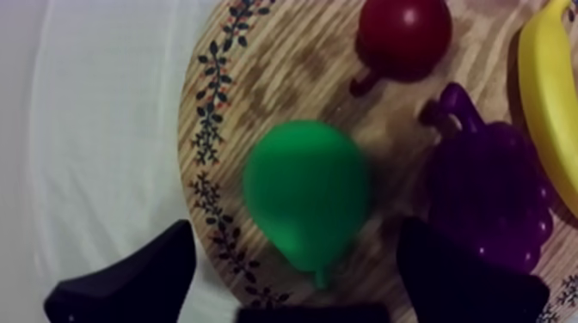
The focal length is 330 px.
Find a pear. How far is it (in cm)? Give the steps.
Position in the image: (305, 193)
Endpoints: (260, 140), (355, 235)
Span in pixels = sqrt((355 - 260)^2 + (235 - 140)^2) = 134 px
Real span: about 6.8 cm
Depth = focal length * real span / span in pixels = 330 * 6.8 / 134 = 16.7 cm
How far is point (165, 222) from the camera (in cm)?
24.9
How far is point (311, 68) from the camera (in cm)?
20.1
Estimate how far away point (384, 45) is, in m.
0.151
